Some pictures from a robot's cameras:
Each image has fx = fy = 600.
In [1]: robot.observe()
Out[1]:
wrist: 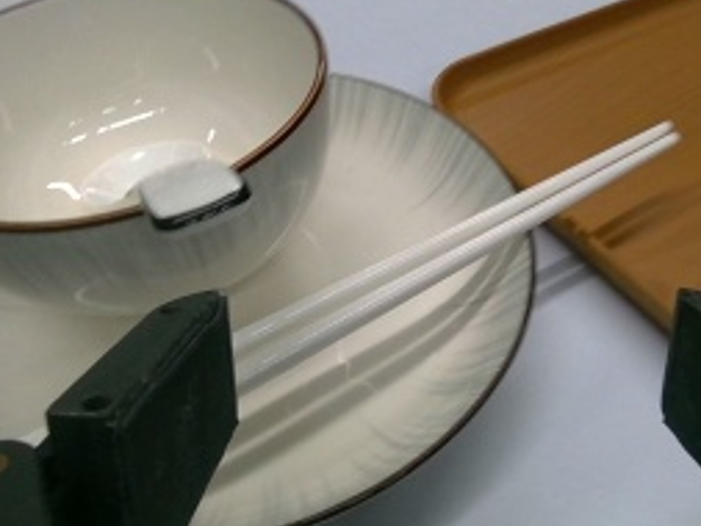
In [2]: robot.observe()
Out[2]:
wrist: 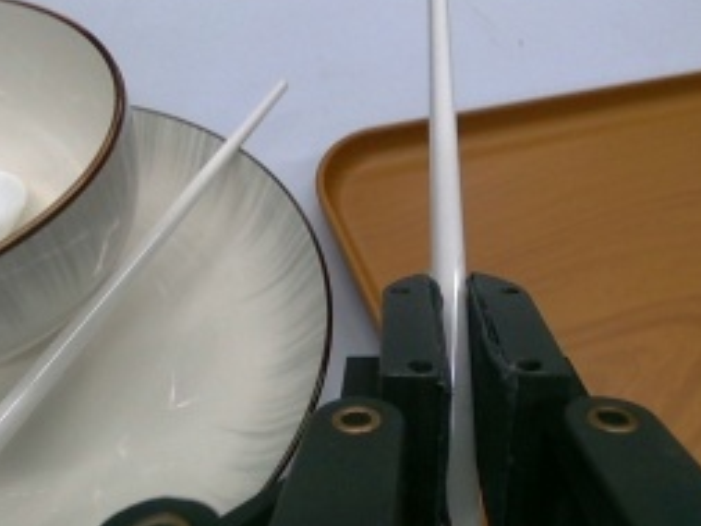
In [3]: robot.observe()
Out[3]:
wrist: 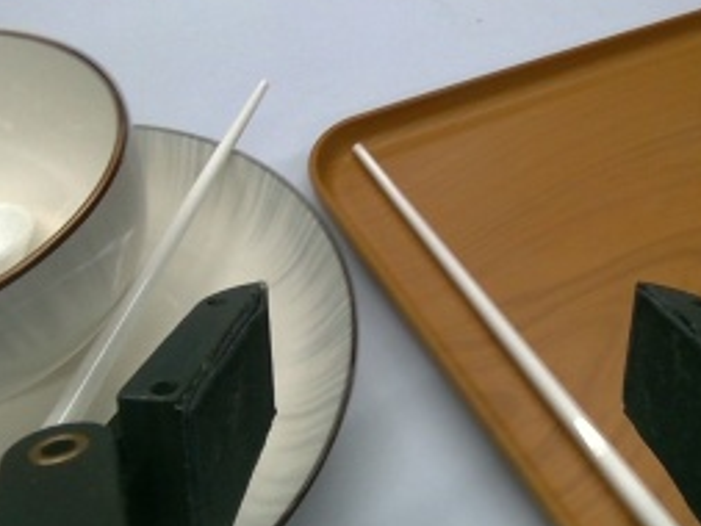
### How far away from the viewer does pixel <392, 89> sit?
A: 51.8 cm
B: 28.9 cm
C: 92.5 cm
B

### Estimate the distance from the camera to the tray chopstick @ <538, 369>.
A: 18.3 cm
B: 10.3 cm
A

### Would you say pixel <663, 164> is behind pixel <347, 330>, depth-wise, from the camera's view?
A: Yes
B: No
A

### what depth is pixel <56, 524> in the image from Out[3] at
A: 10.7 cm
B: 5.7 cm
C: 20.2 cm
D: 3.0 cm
B

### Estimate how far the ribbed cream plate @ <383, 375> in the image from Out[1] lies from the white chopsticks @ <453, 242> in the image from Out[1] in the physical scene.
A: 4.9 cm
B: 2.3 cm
A

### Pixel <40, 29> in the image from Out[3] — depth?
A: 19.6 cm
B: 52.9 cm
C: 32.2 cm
C

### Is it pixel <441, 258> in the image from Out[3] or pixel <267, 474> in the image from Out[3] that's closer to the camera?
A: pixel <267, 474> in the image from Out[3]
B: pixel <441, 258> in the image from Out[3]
A

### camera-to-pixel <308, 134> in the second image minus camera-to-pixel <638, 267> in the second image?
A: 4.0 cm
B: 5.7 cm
A

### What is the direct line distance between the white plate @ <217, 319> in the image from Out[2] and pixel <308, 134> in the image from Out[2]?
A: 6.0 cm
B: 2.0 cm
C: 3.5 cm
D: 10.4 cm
D

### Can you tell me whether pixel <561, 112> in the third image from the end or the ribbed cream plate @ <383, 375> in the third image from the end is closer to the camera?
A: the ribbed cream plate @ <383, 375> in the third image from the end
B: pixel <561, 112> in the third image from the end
A

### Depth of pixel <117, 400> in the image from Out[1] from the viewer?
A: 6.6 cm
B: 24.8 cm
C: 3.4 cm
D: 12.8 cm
A

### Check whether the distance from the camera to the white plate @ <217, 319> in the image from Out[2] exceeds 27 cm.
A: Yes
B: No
B

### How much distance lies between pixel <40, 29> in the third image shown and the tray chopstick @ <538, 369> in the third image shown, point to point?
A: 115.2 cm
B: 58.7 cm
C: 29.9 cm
C

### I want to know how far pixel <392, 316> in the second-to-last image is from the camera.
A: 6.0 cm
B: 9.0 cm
B

